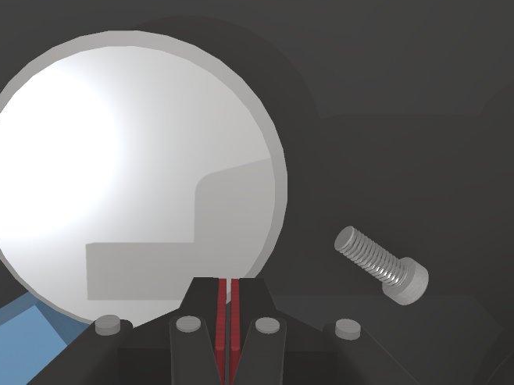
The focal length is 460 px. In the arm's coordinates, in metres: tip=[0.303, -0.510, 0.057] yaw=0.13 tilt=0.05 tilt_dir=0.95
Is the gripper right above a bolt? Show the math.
Bolt: pixel (384, 266)
Spot straight below the gripper: (226, 290)
Offset right in the picture ≈ 0.054 m
Offset up in the picture ≈ -0.003 m
Picture right, in the arm's axes = (cos(yaw), sin(yaw)) = (cos(0.13), sin(0.13)) = (0.992, 0.130)
Picture up, in the arm's axes = (-sin(yaw), cos(yaw)) = (-0.130, 0.992)
Move = offset right * picture right + offset up * picture up = 0.054 * (0.992, 0.130) + (-0.003) * (-0.130, 0.992) = (0.054, 0.004) m
Goal = tip + move = (0.303, -0.510) + (0.054, 0.004) = (0.357, -0.506) m
Length of the move = sqrt(0.054^2 + 0.004^2) = 0.054 m
Lined up (within 0.02 m)? 0.054 >= 0.02, so no
